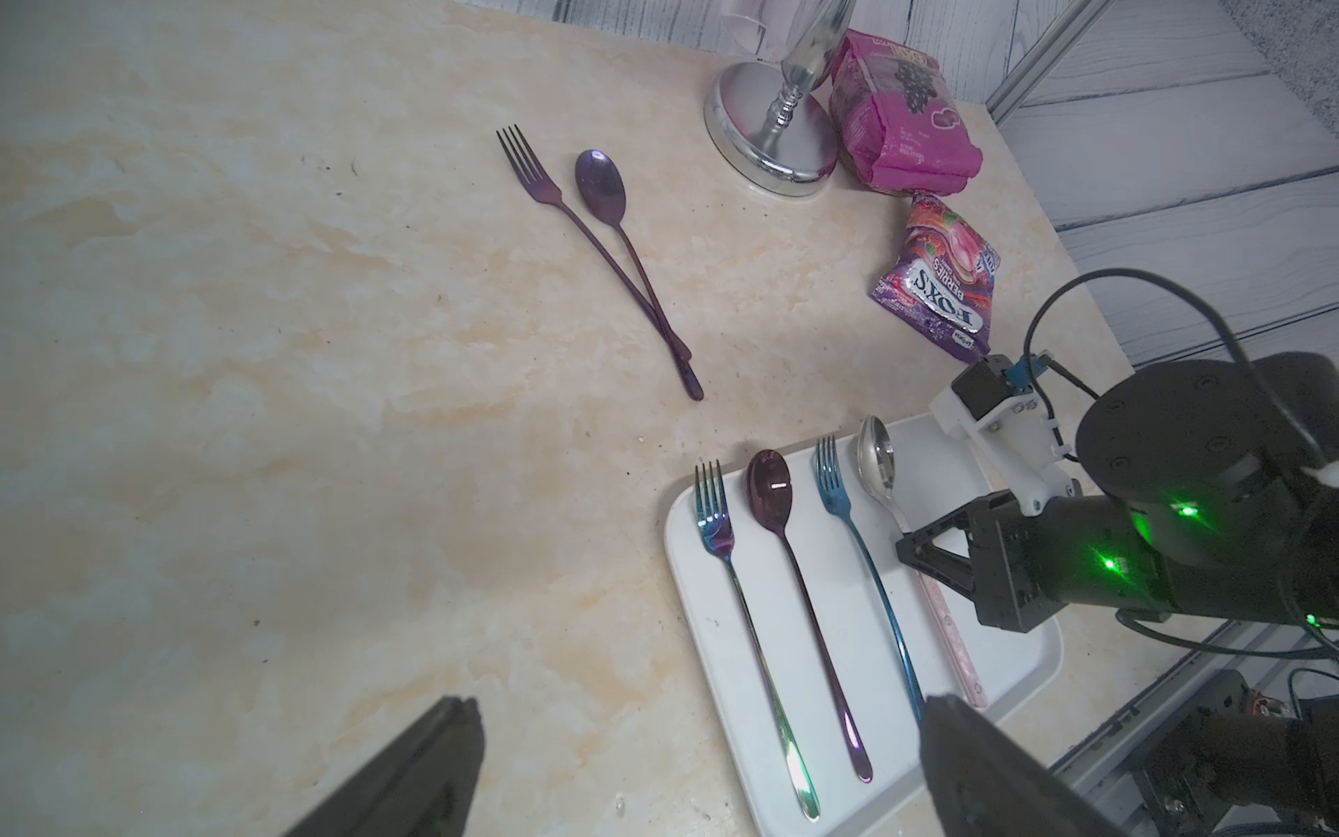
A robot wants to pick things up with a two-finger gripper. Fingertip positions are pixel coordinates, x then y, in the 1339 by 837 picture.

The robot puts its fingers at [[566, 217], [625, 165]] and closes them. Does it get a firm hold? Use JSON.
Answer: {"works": true}

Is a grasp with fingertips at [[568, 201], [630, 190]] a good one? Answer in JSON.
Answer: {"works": true}

